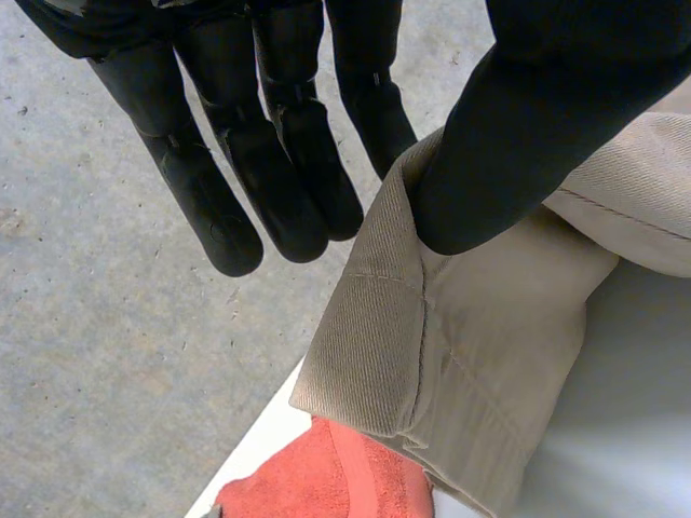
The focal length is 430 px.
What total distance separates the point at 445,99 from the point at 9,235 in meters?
0.688

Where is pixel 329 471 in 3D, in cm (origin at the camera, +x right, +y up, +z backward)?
(-1.4, -16.9, -34.2)

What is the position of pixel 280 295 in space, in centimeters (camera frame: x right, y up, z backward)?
(-10.1, -4.9, -64.3)

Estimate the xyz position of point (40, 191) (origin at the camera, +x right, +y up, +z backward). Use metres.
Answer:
(-0.385, 0.090, -0.528)

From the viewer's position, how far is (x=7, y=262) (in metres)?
0.515

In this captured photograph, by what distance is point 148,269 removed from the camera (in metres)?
0.574

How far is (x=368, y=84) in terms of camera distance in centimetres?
14.6

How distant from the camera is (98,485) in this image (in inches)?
21.70

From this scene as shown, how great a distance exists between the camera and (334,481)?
0.337 metres

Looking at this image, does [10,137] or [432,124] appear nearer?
[10,137]

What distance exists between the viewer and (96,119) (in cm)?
55.1

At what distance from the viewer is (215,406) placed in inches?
23.89

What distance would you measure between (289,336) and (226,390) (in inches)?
4.70

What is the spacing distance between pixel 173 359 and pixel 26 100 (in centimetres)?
37.7

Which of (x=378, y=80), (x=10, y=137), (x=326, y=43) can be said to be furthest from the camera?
(x=326, y=43)

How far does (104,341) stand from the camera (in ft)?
1.818

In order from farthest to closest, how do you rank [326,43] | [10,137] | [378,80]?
[326,43] > [10,137] > [378,80]

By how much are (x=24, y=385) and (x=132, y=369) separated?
12.1 cm

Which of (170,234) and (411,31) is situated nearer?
(170,234)

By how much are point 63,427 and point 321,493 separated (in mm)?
394

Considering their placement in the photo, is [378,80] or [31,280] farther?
[31,280]

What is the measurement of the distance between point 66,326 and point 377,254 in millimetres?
576

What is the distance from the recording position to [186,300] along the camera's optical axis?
593mm
